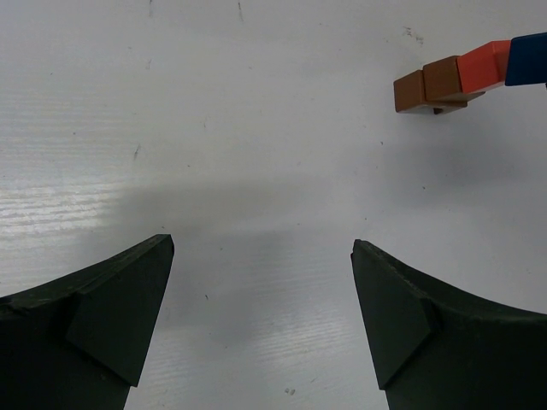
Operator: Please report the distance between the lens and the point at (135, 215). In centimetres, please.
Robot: 22.0 cm
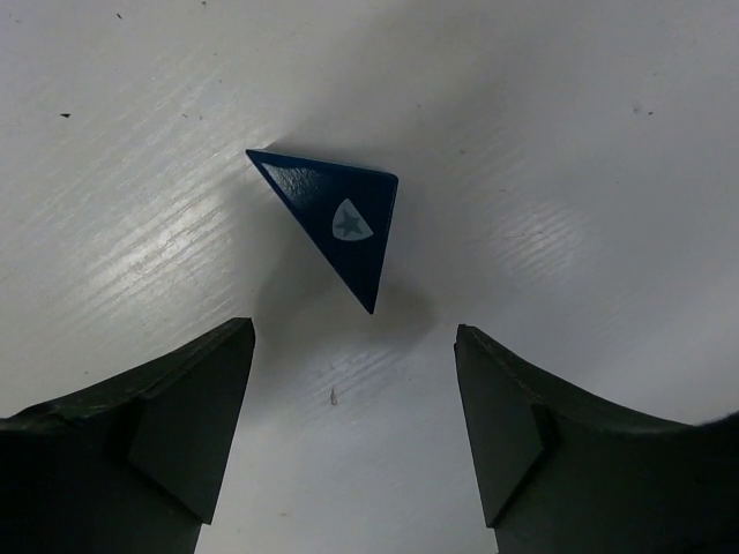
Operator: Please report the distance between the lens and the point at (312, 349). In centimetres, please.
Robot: 16.7 cm
